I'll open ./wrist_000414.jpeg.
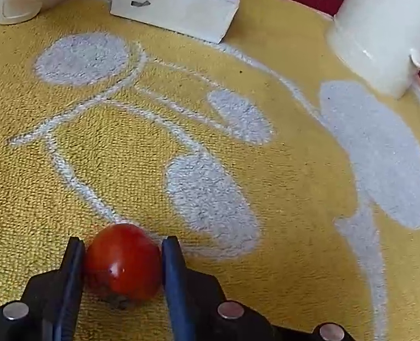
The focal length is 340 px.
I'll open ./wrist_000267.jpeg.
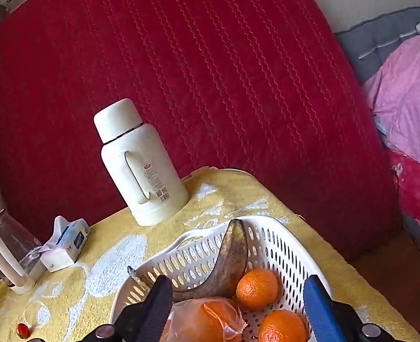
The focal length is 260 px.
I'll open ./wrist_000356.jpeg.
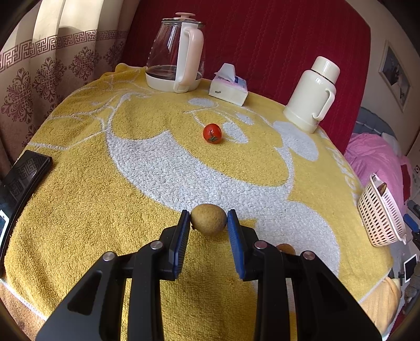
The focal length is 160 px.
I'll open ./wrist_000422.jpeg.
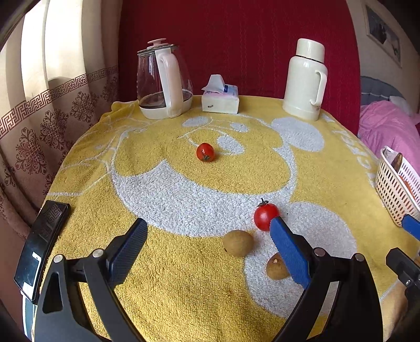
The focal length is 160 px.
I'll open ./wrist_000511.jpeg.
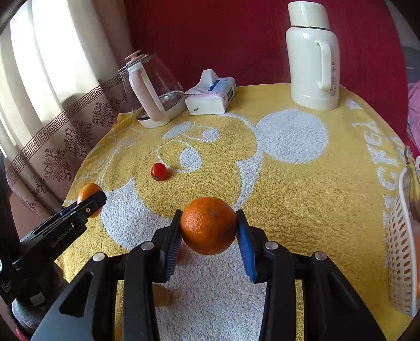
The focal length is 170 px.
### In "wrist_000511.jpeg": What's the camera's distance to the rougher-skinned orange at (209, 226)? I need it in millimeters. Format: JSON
{"estimate_mm": 95}

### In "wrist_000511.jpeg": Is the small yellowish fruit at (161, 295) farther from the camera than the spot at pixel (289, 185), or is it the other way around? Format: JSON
{"estimate": "spot at pixel (289, 185)"}

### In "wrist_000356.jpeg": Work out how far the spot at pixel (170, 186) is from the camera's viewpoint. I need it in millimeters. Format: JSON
{"estimate_mm": 165}

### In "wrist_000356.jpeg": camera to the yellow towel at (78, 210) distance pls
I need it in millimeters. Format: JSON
{"estimate_mm": 112}

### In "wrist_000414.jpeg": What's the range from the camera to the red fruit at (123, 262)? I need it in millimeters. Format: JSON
{"estimate_mm": 104}

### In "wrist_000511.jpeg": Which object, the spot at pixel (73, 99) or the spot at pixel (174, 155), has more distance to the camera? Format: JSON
{"estimate": "spot at pixel (73, 99)"}

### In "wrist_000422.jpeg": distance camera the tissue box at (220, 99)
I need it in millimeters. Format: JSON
{"estimate_mm": 368}

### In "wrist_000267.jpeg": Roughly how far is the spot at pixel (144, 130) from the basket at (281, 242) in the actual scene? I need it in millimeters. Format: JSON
{"estimate_mm": 362}

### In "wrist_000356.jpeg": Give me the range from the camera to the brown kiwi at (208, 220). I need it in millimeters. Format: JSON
{"estimate_mm": 116}

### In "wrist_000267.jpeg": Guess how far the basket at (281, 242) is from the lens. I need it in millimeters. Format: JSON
{"estimate_mm": 206}

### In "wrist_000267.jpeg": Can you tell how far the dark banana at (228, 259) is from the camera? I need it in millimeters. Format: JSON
{"estimate_mm": 224}

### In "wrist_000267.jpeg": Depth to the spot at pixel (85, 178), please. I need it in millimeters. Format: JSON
{"estimate_mm": 1047}

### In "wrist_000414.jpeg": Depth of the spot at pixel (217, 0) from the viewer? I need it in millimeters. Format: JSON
{"estimate_mm": 227}

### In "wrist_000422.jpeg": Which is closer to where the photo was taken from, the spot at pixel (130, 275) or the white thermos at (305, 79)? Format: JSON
{"estimate": "spot at pixel (130, 275)"}

